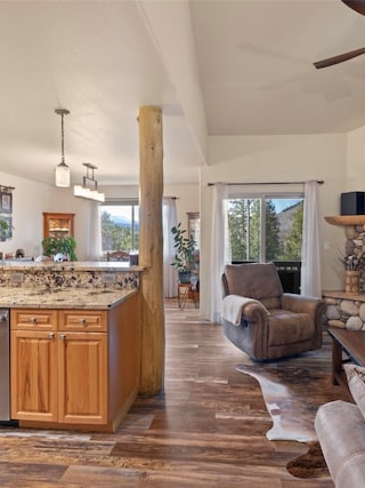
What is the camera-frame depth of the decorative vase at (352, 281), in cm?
482.8
